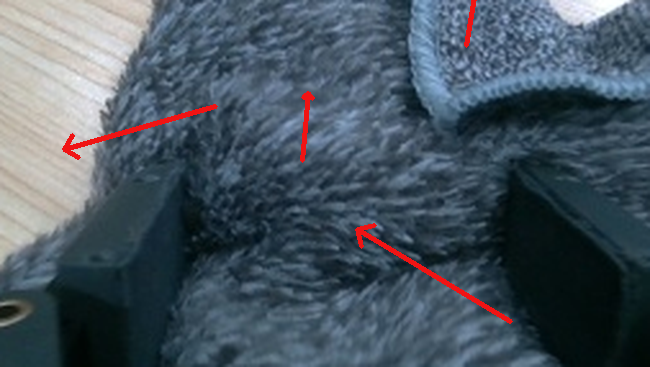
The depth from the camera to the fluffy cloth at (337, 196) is 9.0 centimeters.
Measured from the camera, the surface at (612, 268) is 6.6 centimeters away.
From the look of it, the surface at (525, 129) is 9.7 centimeters from the camera.
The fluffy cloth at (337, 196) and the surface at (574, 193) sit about 3.5 centimeters from each other.
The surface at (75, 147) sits 12.4 centimeters from the camera.
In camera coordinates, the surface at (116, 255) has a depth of 6.5 centimeters.
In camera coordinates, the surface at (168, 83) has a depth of 10.1 centimeters.
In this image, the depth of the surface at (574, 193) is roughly 8.1 centimeters.
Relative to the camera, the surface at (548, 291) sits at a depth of 7.9 centimeters.
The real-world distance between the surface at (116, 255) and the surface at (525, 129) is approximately 6.9 centimeters.
